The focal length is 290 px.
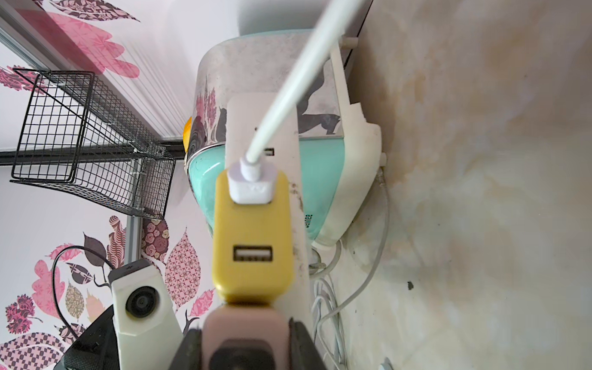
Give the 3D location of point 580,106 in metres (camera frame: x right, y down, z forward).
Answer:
(0.095, -0.025, 0.120)

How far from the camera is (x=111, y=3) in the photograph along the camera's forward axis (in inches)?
12.25

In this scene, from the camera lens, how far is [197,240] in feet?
2.285

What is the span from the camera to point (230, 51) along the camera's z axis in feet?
0.994

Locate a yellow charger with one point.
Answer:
(251, 242)

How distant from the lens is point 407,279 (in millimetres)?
247

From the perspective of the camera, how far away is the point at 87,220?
664 mm

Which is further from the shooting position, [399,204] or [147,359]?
[399,204]

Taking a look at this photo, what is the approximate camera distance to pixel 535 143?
0.137 metres

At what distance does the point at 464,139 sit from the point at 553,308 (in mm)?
81

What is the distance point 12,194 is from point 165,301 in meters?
0.813

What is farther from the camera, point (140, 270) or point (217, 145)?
point (217, 145)

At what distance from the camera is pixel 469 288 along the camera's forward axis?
178 mm

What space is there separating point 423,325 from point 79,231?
777 mm

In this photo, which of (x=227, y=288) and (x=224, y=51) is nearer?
(x=227, y=288)

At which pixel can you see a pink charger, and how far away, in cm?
(245, 322), 7.8 cm

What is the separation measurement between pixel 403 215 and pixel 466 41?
121 millimetres

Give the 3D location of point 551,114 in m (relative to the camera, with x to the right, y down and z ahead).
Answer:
(0.094, -0.025, 0.130)

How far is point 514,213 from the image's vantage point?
0.148m
